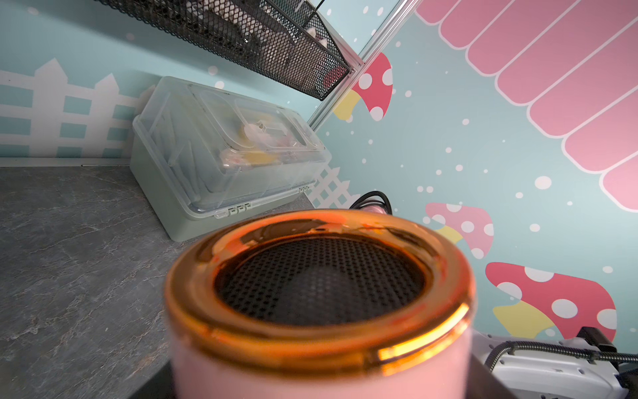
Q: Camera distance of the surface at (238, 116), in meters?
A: 0.434 meters.
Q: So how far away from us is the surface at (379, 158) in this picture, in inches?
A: 29.7 inches.
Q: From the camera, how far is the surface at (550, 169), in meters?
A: 0.548 meters.
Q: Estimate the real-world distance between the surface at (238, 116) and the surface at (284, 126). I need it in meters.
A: 0.142 meters.
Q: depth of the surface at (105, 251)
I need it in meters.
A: 0.343 meters.
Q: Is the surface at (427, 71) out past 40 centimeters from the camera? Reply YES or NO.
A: YES.
